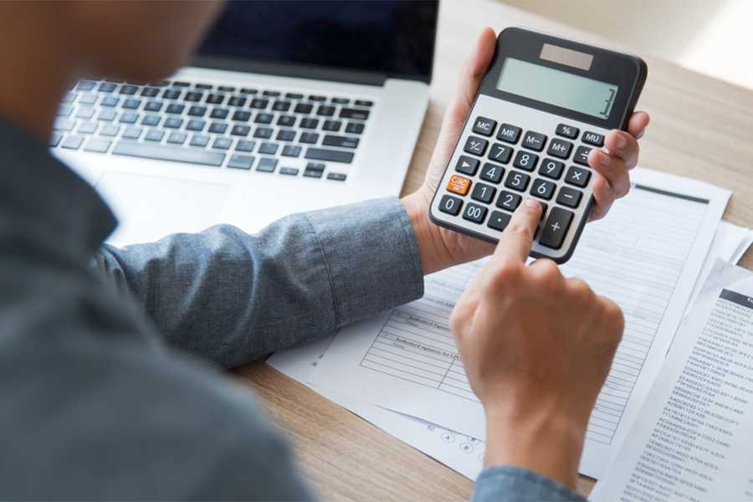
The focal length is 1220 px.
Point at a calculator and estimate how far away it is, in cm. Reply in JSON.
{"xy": [536, 138], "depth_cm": 82.9}
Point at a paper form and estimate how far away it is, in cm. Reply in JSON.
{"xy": [605, 259], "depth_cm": 85.9}
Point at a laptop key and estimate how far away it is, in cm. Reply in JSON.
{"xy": [169, 153], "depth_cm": 95.3}
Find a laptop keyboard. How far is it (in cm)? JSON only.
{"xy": [215, 125], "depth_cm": 96.8}
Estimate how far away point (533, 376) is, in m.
0.70
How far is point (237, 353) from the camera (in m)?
0.81
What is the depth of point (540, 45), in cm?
84.6
